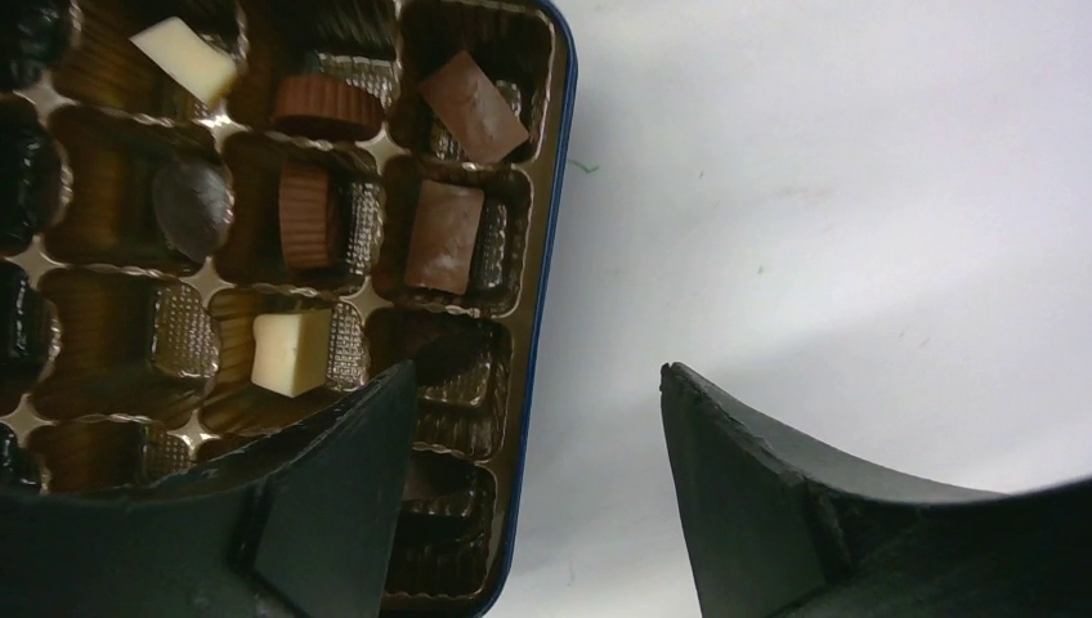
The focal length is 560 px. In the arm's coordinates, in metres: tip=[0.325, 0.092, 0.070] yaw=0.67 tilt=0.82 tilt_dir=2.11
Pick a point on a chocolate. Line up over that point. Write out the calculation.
Chocolate: pixel (468, 103)
Spot straight below the gripper: (534, 369)
Gap right in the image ~ -0.017 m
Gap up in the image ~ 0.080 m
Image right, in the arm's axes = (cos(yaw), sin(yaw)) = (cos(0.67), sin(0.67)) = (0.784, 0.621)
Image up, in the arm's axes = (-sin(yaw), cos(yaw)) = (-0.621, 0.784)
Move = gap right * image right + gap up * image up = -0.017 * (0.784, 0.621) + 0.080 * (-0.621, 0.784) = (-0.063, 0.052) m
Target = tip + move = (0.325, 0.092) + (-0.063, 0.052) = (0.262, 0.144) m
Length of the move = sqrt((-0.063)**2 + 0.052**2) = 0.082 m
Lined up already (within 0.02 m)? 0.082 >= 0.02, so no
